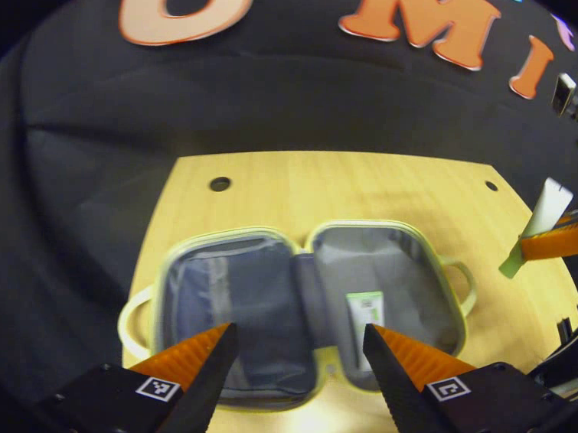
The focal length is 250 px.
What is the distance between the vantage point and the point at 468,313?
350 mm

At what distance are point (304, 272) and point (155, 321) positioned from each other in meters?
0.23

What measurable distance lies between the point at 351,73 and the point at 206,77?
311 mm

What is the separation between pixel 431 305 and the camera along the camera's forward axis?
34.1 centimetres

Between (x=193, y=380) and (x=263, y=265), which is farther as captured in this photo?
(x=263, y=265)

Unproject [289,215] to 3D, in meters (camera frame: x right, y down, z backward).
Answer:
(0.000, -0.003, -0.534)

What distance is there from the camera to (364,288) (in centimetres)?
39.8

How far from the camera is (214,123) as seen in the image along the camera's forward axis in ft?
1.80

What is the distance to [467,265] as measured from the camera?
0.43m

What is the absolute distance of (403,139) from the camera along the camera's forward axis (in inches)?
24.86

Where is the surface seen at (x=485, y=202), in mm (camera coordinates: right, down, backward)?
(620, -60, -593)

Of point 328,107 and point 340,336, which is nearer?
point 340,336

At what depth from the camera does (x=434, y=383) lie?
0.194 feet

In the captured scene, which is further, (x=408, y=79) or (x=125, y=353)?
(x=408, y=79)

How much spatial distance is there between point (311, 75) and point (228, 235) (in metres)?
0.41

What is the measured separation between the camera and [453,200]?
59.2 centimetres

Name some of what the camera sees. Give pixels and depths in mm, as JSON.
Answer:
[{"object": "wooden table", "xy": [347, 191], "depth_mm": 597}, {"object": "small yellow-green suitcase", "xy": [393, 268], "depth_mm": 425}]

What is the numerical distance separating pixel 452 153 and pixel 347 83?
476 millimetres
